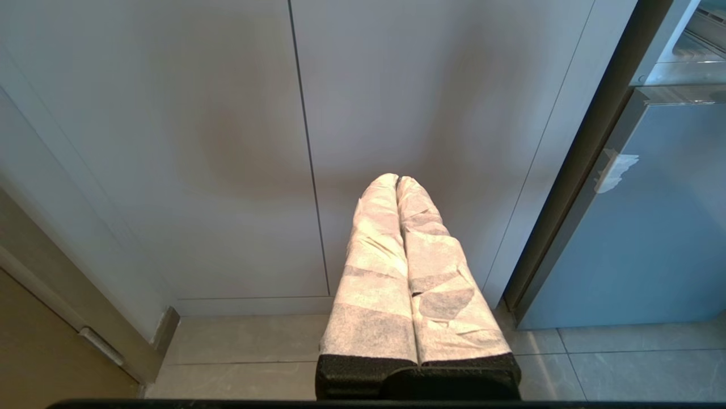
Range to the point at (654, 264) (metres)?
0.906
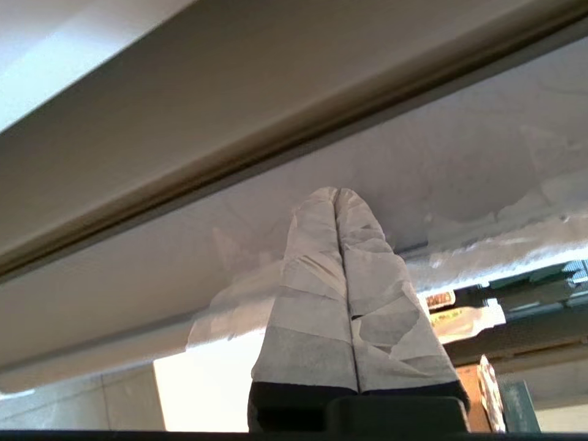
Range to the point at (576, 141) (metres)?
0.137
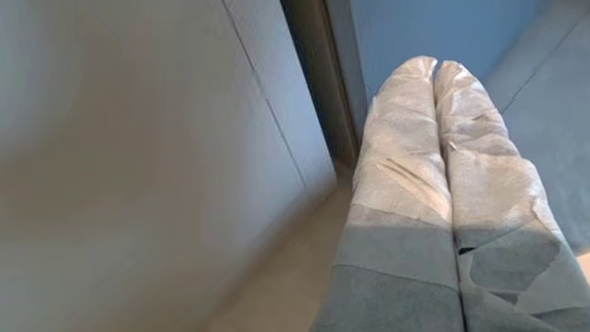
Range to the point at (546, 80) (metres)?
1.191
